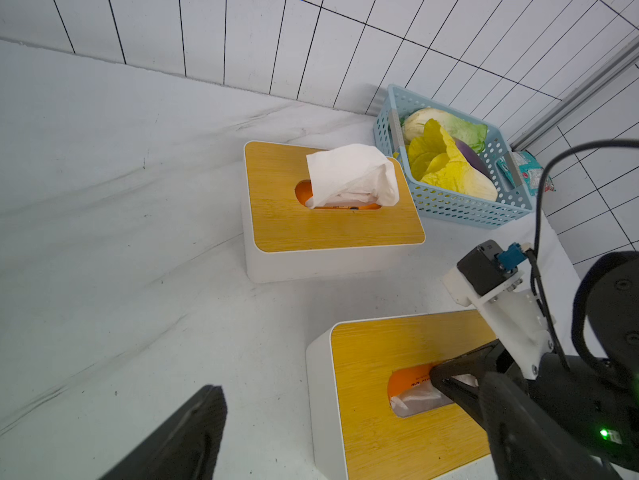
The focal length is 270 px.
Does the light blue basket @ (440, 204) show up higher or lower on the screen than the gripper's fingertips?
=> higher
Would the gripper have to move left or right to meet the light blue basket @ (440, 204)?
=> right
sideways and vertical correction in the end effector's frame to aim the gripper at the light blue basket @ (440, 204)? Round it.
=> right 17 cm, then down 6 cm
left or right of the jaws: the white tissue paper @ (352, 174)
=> right
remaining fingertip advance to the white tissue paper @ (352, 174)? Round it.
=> approx. 20 cm
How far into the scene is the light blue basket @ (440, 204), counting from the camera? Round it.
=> approx. 45 cm
